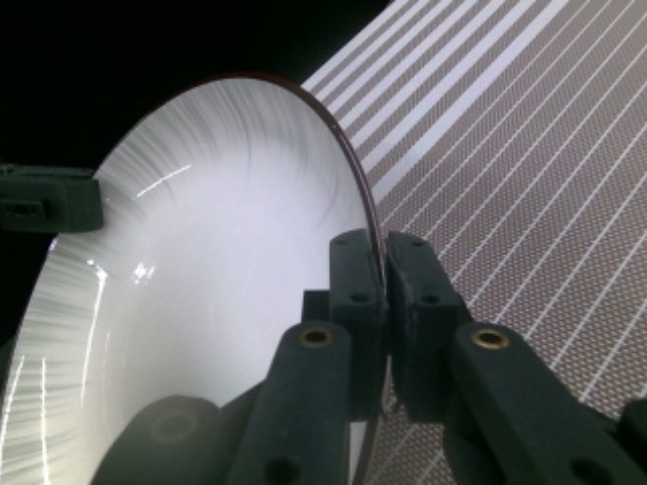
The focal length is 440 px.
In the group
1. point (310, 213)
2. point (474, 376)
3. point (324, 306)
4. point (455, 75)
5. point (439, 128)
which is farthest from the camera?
point (455, 75)

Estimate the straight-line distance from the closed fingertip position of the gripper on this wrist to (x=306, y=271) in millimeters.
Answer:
45

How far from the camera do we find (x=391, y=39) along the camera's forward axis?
34.2 cm

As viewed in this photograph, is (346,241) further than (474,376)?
Yes

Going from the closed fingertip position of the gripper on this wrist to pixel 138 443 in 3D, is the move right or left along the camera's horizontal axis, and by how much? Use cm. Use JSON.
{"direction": "left", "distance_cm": 3.4}

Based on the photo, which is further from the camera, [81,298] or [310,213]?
[81,298]

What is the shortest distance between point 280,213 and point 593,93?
0.178m

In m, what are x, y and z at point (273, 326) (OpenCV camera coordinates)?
(-0.018, 0.031, 0.162)

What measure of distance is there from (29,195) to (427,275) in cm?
18.5

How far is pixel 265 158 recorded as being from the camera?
16.6cm

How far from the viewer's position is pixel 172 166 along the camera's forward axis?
189 millimetres

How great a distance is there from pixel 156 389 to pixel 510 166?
0.193 meters

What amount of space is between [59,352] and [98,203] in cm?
6.8

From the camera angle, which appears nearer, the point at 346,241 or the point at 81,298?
the point at 346,241

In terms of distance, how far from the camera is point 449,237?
205 mm

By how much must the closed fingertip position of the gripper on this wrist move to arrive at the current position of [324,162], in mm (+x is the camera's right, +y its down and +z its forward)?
(-12, -32, 28)

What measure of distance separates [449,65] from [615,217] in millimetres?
160

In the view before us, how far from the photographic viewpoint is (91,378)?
0.638ft

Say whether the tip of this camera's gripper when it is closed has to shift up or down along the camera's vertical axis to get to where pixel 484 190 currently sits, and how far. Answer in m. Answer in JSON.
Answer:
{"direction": "up", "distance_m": 0.031}

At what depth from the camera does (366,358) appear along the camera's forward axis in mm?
76

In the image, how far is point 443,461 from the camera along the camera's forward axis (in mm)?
148

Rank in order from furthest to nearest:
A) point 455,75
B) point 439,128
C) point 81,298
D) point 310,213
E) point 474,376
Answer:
1. point 455,75
2. point 439,128
3. point 81,298
4. point 310,213
5. point 474,376

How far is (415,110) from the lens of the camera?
0.274m

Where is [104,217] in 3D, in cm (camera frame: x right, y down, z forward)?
(-10.1, -1.2, 20.5)

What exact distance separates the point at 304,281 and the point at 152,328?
0.082 m

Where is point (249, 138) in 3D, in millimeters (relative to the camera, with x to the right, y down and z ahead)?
(-28, -40, 168)

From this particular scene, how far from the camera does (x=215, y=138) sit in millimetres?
177
